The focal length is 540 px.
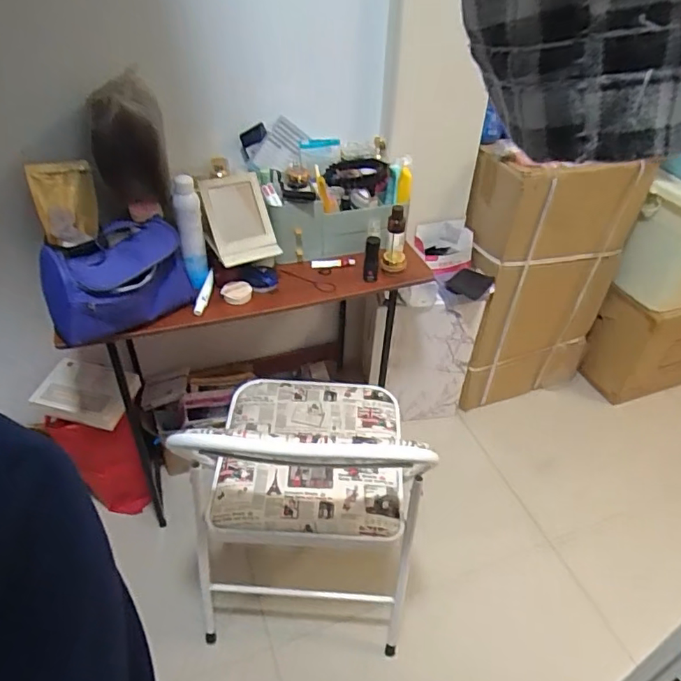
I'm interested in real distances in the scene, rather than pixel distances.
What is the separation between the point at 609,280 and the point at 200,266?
50.26 inches

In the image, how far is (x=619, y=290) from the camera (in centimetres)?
168.3

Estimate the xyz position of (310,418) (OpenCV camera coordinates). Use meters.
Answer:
(-0.067, 0.172, 1.205)

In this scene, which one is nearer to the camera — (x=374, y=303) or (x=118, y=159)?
(x=118, y=159)

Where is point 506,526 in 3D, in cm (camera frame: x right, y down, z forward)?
(47.6, 53.3, 155.4)

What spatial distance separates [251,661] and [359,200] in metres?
1.06

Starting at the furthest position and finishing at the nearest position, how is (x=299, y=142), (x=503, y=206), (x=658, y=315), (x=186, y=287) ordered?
(x=658, y=315) → (x=503, y=206) → (x=299, y=142) → (x=186, y=287)

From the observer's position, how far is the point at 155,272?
3.094 feet

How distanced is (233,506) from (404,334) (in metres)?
0.69

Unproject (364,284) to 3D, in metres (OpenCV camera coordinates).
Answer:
(0.050, -0.119, 1.141)

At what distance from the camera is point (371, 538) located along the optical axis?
103.4cm

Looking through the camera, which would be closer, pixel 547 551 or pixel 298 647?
pixel 298 647

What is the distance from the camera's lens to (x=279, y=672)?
1.25 metres

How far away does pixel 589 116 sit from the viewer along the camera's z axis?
78 mm

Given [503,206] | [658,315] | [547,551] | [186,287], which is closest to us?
[186,287]

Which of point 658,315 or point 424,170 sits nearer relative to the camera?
point 424,170

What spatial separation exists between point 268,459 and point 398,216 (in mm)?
574

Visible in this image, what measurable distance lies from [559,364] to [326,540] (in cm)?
113.0

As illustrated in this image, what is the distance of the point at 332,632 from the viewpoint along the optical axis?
1271mm

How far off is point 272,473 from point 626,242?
4.040 feet

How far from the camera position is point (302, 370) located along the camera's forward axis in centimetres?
162.9

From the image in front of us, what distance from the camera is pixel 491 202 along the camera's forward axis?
1368 mm

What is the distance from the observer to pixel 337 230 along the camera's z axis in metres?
1.17
